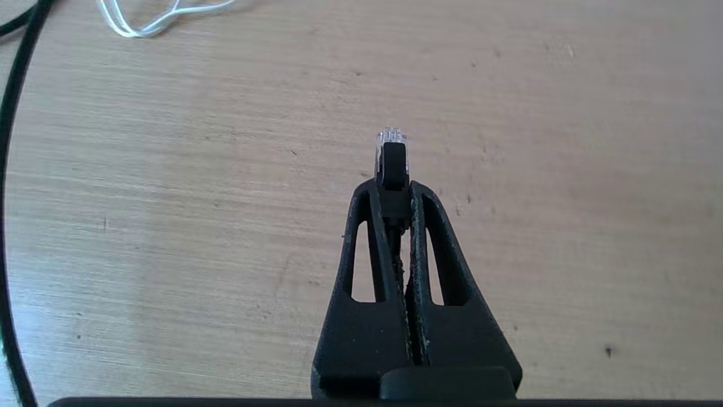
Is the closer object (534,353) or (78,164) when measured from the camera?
(534,353)

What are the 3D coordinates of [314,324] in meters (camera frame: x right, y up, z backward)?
(-0.025, -0.064, -0.200)

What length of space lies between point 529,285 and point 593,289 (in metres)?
0.034

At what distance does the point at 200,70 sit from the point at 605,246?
0.272 metres

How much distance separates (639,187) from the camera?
0.208 m

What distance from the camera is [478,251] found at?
20.5 cm

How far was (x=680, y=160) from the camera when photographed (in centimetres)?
21.1

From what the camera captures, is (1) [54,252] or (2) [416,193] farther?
(1) [54,252]

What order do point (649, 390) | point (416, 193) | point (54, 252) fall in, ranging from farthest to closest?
1. point (54, 252)
2. point (649, 390)
3. point (416, 193)

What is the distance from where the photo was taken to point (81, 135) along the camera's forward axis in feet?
0.789

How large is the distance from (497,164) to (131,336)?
23.1 cm

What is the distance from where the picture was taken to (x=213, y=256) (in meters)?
0.214

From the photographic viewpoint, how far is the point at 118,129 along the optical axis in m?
0.240

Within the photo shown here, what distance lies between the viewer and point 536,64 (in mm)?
234

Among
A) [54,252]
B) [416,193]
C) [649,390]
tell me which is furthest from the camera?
[54,252]

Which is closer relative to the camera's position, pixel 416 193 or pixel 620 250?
pixel 416 193

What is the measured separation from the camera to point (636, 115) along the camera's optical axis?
0.220 metres

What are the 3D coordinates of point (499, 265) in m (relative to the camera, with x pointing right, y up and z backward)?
(0.076, -0.032, -0.202)

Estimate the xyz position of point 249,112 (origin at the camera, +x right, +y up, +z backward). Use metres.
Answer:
(-0.072, 0.062, -0.237)

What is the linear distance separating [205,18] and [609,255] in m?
0.299

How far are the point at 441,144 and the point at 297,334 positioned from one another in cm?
13.8

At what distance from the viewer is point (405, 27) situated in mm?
247

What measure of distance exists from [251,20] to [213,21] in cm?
2.7
